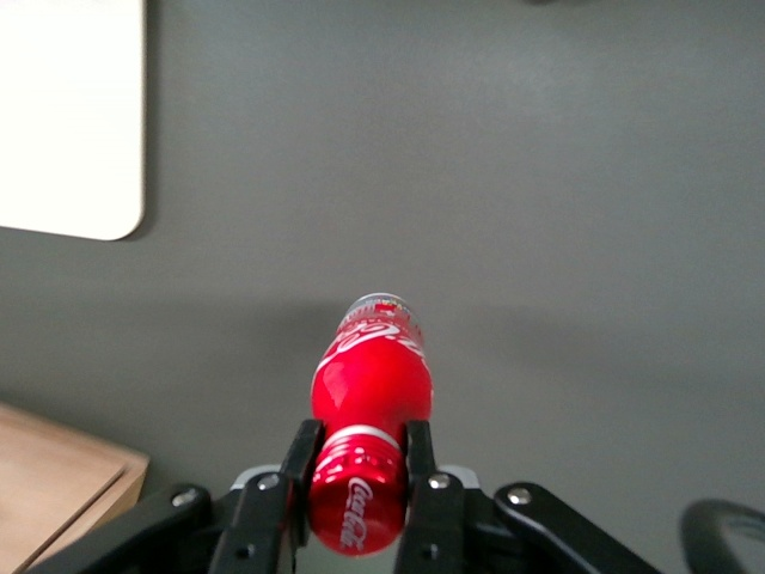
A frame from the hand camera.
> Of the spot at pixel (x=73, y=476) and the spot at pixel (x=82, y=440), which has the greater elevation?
The spot at pixel (x=73, y=476).
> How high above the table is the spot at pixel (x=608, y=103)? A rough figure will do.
0cm.
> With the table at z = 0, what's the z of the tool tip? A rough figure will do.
29cm.
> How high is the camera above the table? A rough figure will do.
43cm.
